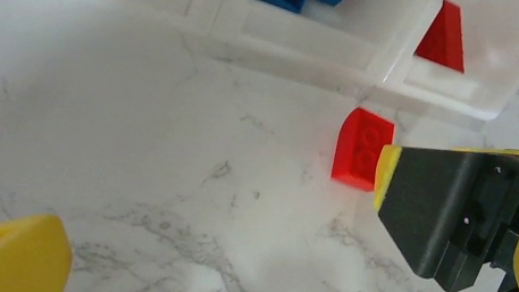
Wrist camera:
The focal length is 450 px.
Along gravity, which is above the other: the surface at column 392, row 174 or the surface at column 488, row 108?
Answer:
It's the surface at column 392, row 174.
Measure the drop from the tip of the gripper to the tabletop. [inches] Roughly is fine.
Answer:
The drop is 6in.
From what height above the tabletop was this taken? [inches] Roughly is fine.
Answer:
The camera is at 10in.
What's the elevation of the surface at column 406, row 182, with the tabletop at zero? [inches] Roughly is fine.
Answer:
Its height is 4in.
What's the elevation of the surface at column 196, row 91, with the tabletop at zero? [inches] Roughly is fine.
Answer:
Its height is 0in.
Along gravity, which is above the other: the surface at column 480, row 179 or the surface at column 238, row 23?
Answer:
It's the surface at column 480, row 179.
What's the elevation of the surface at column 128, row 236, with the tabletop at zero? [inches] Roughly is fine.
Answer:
Its height is 0in.
